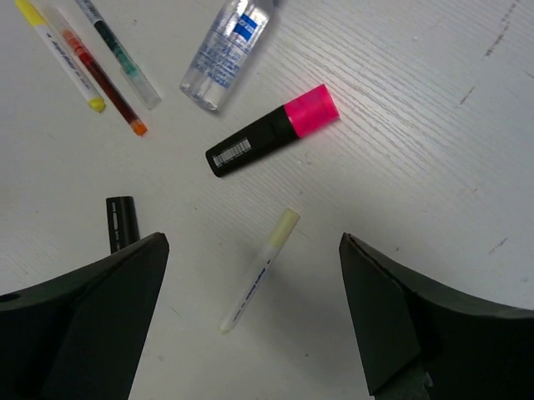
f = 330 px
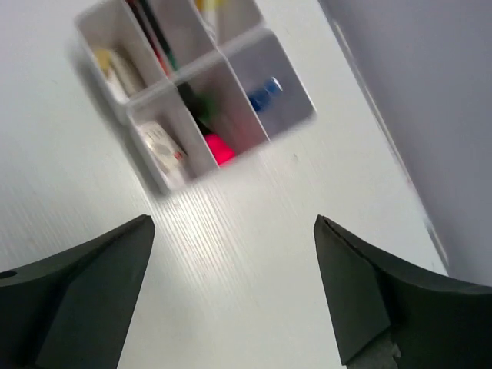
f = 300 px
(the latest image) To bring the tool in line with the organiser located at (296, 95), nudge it right.
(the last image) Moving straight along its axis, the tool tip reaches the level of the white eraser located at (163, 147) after 0.184 meters.
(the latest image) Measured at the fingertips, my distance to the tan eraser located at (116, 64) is 0.293 meters.
